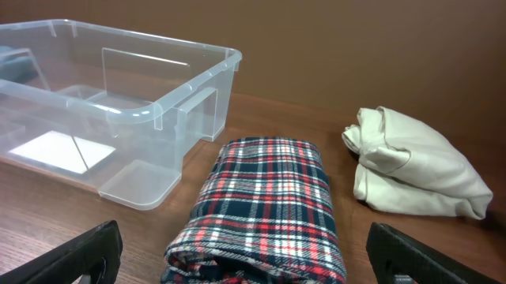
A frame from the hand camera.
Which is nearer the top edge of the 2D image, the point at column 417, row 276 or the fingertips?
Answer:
The fingertips.
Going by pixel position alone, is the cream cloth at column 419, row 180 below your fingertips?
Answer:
No.
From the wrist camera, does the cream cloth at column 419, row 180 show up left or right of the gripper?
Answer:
Right.
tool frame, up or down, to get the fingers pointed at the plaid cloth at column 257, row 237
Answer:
Down.
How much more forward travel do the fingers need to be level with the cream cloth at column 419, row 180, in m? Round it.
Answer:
0.19 m.
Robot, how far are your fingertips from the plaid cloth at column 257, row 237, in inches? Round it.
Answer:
5 in.
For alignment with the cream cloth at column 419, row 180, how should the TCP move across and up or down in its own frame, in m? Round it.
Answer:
0.21 m right, 0.10 m down.
